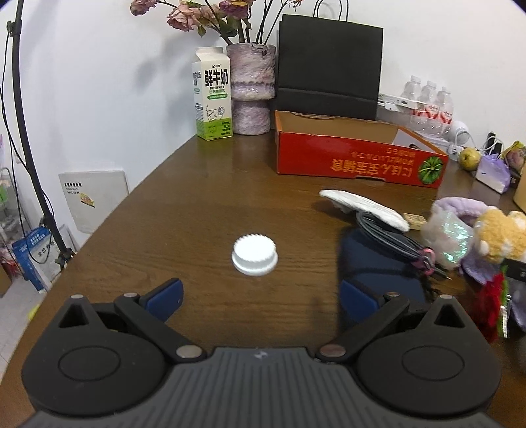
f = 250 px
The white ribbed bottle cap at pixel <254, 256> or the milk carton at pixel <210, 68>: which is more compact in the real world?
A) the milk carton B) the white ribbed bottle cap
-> B
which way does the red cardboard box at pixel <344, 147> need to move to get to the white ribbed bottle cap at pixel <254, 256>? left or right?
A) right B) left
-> B
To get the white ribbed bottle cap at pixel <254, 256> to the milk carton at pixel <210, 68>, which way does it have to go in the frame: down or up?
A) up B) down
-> A
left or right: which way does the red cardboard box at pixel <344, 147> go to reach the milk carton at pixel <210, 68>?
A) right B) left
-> B
